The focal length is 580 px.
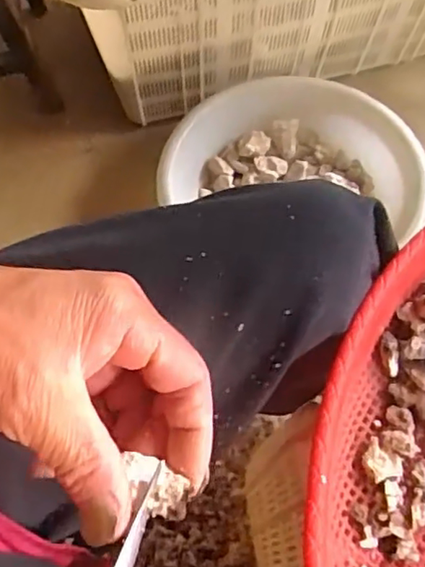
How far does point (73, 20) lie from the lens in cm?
93.4

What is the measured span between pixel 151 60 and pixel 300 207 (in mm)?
470

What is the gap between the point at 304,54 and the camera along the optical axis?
0.758 metres

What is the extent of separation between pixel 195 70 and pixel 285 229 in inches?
19.83

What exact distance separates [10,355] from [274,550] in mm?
419

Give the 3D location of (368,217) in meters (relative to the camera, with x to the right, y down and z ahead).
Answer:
(0.085, -0.037, 0.314)

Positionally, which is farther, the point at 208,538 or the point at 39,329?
the point at 208,538

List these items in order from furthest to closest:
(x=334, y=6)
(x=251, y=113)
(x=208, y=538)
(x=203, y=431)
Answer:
(x=251, y=113) → (x=334, y=6) → (x=208, y=538) → (x=203, y=431)

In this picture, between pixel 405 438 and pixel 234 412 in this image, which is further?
pixel 405 438

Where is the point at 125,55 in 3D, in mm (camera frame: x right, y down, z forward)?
(-107, -280, 673)

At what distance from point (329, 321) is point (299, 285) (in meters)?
0.033

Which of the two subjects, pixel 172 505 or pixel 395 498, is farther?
pixel 395 498

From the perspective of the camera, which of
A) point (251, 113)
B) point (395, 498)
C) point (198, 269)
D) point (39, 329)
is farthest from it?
point (251, 113)

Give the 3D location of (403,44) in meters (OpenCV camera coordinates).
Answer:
(0.285, -0.355, 0.819)

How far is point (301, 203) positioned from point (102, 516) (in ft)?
0.571

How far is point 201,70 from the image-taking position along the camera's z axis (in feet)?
2.394

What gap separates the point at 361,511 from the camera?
1.143ft

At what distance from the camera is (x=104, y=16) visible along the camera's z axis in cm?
60.9

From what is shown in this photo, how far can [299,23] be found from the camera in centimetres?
68.6

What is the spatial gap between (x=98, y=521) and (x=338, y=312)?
0.533ft

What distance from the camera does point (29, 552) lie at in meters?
0.314

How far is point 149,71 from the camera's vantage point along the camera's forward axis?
2.311ft

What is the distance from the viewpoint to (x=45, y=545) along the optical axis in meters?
0.323
